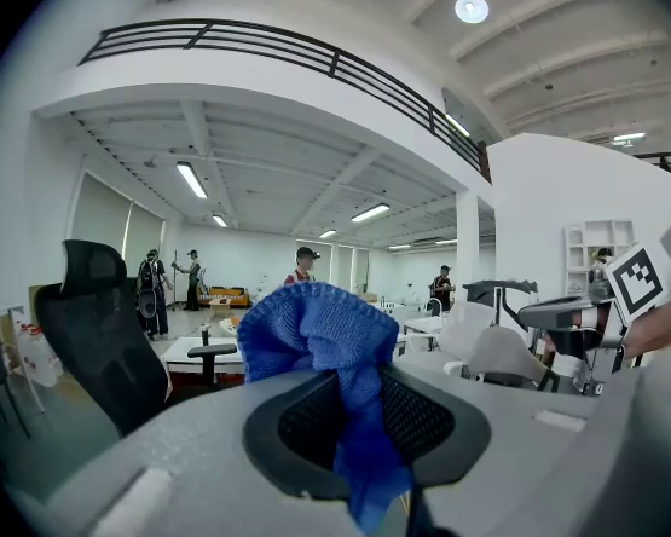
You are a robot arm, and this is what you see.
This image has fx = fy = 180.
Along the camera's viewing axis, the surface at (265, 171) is 2.67 metres out.
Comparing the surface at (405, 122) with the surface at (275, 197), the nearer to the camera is the surface at (405, 122).
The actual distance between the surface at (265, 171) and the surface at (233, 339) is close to 2.49 metres.
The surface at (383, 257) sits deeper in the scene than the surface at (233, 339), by 4.23 metres.
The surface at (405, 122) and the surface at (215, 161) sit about 2.55 metres from each other.
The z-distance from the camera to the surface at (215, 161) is 2.26 metres.
